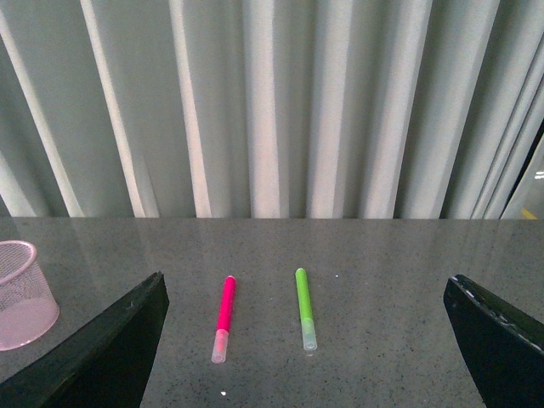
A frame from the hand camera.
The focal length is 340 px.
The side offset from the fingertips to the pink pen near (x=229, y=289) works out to 7cm to the left.
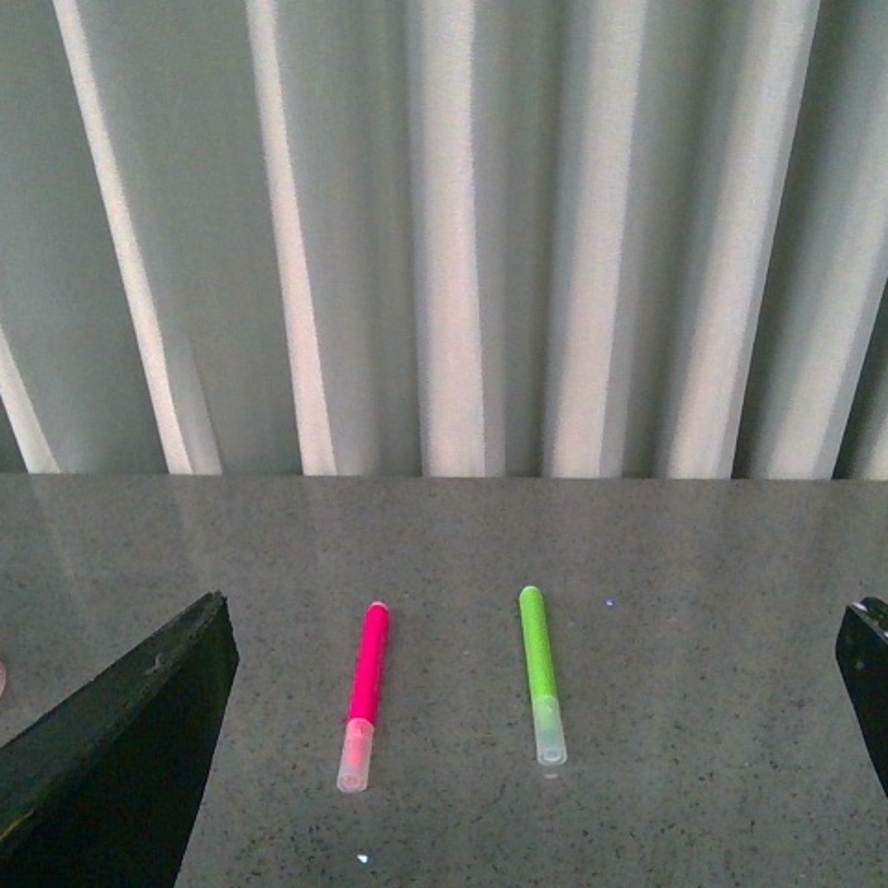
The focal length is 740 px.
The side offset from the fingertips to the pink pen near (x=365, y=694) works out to 7cm to the left.
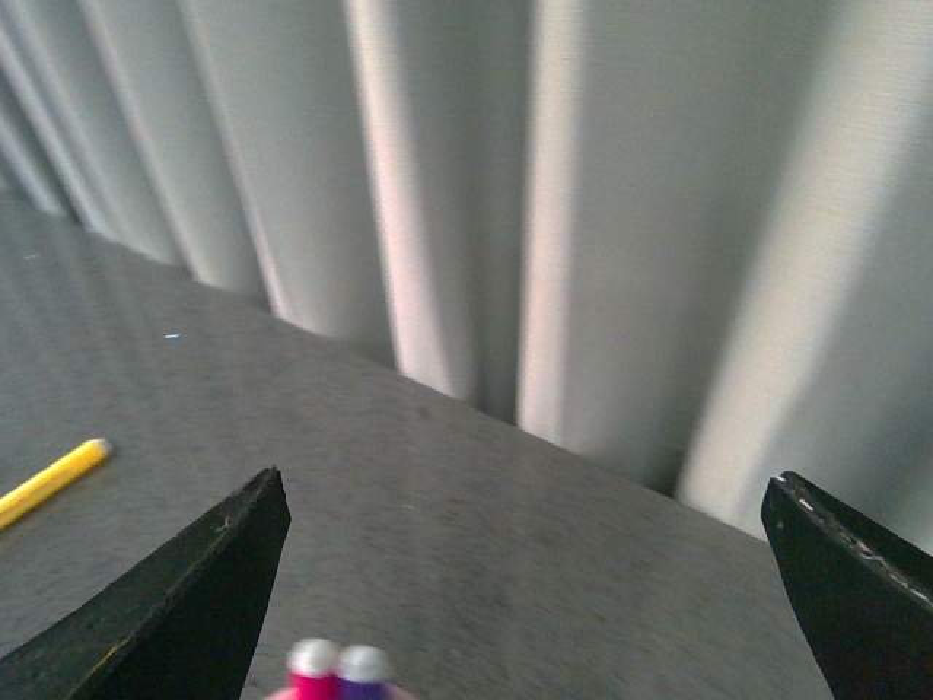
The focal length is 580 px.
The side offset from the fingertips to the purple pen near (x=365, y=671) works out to 4cm to the left.
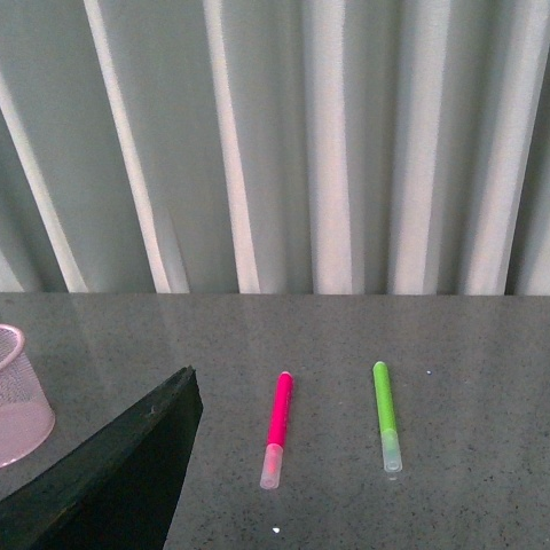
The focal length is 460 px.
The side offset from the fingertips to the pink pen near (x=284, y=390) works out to 7cm to the left.
